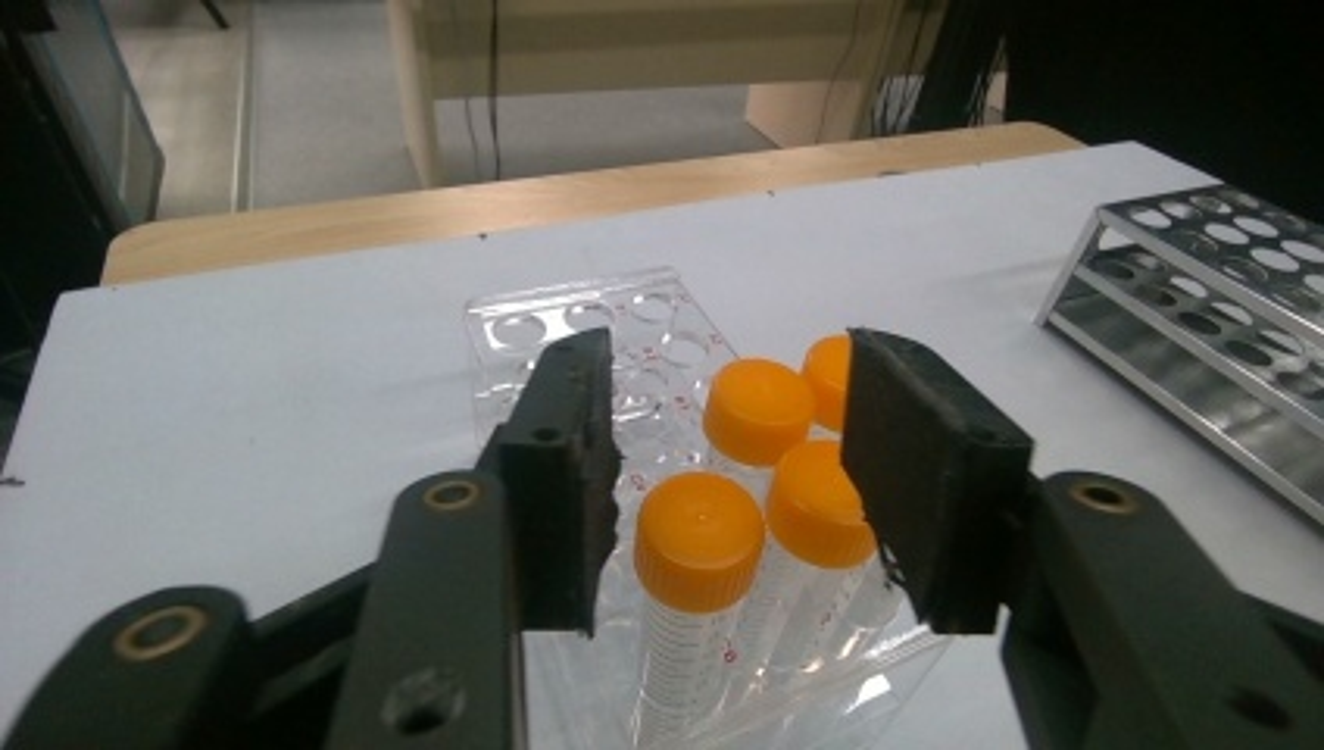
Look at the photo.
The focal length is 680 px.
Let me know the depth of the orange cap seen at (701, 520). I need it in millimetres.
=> 108
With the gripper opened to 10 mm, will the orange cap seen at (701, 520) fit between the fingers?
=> No.
